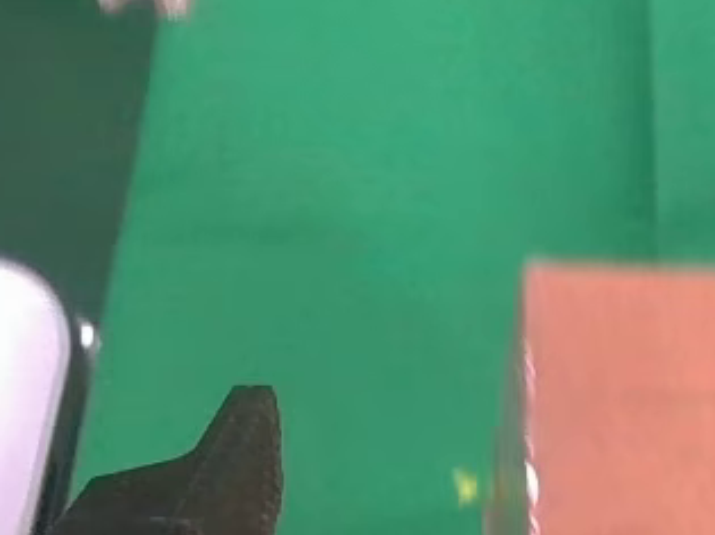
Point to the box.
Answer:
[636,533]

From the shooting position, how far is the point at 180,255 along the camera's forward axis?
0.493m

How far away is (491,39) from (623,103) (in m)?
0.077

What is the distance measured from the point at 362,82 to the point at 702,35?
17.2 cm

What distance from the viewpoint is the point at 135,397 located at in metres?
0.469

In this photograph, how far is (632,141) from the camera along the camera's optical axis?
0.470m

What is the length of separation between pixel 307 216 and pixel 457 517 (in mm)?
162

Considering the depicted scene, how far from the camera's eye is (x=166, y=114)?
53.0 cm

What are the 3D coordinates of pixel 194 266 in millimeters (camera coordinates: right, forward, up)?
(-74, 489, -1)

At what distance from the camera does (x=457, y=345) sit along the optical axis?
44.6 cm

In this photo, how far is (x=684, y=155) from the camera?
46.0cm

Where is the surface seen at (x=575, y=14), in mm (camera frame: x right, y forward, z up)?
(112, 508, 129)

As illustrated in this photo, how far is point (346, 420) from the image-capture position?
443 mm

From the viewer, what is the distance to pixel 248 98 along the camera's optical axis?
523 millimetres

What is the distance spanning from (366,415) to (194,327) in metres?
0.093
